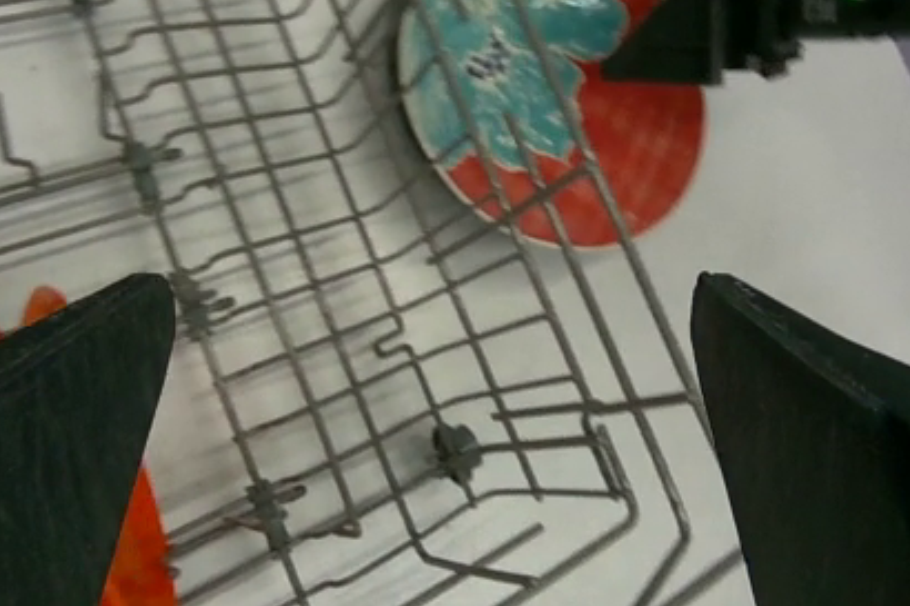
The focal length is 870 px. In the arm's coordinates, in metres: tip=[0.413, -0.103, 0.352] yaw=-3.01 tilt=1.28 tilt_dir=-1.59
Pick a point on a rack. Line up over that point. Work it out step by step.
Rack: at (69, 34)
Where the gripper would land: (157, 441)
Gap right in the image ~ -0.073 m
Gap up in the image ~ 0.214 m
Image right, in the arm's axes = (cos(yaw), sin(yaw)) = (cos(-3.01), sin(-3.01)) = (-0.991, -0.131)
Image up, in the arm's axes = (-sin(yaw), cos(yaw)) = (0.131, -0.991)
Move = gap right * image right + gap up * image up = -0.073 * (-0.991, -0.131) + 0.214 * (0.131, -0.991) = (0.100, -0.203) m
New position = tip + move = (0.413, -0.103) + (0.100, -0.203) = (0.513, -0.306) m
Distance to move = sqrt(0.100**2 + (-0.203)**2) = 0.226 m
Already lined up (within 0.02 m)? 0.226 >= 0.02, so no
